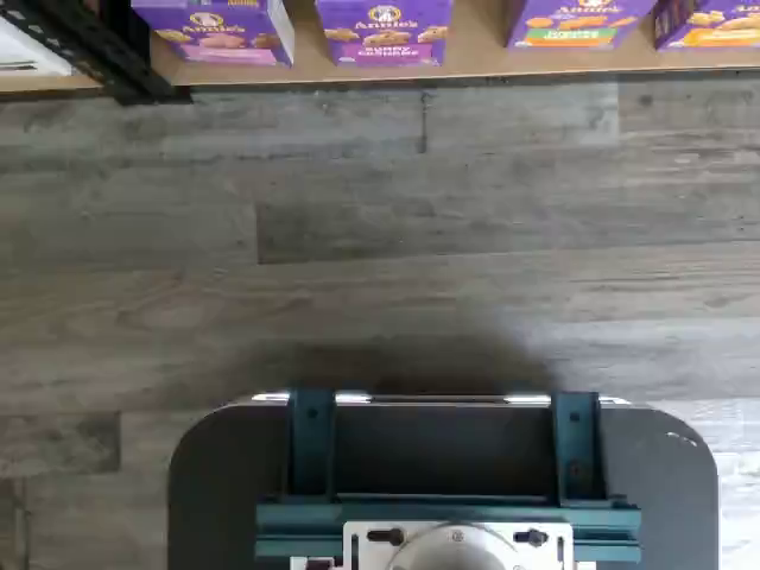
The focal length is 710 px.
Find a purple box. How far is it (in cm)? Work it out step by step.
Position in the image: (405, 32)
Edges: (325, 33), (447, 33)
Apparent span = 447 - 325 = 122 px
Actual span ≈ 13.5 cm
Depth = focal length * actual span / apparent span = 710 * 13.5 / 122 = 78.6 cm
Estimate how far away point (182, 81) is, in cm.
92.4
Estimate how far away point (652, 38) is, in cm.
90.9
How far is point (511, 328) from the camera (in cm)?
98.1
